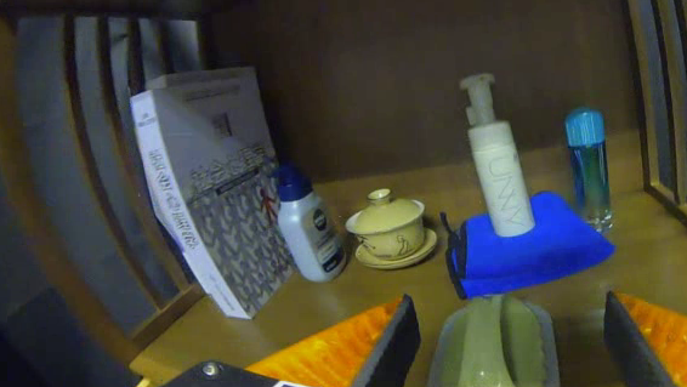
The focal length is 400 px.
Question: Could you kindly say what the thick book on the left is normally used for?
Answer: Reading.

Question: How far from the camera would you say the small lidded cup located at (387, 229) is?
Answer: 37.0 centimetres.

Question: Is the folded blue cloth located at (523, 246) at a shallower depth than pixel (603, 292)?
Answer: No.

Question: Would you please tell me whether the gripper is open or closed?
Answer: It is open.

Question: Distance from pixel (603, 292) to pixel (657, 157)?
Answer: 21.3 centimetres.

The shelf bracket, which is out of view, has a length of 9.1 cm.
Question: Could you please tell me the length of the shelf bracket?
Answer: The shelf bracket is 9.1 cm long.

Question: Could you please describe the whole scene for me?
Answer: Several everyday items stand on a wooden surface with a wooden panel behind them and slatted sides. From left to right there is a thick book, a white container with a dark blue cap, a lidded cup on a saucer, a white pump dispenser by some blue fabric, and a clear container with a blue cap. Orange and black gripper fingers appear at the bottom, with a pale greenish object between them.

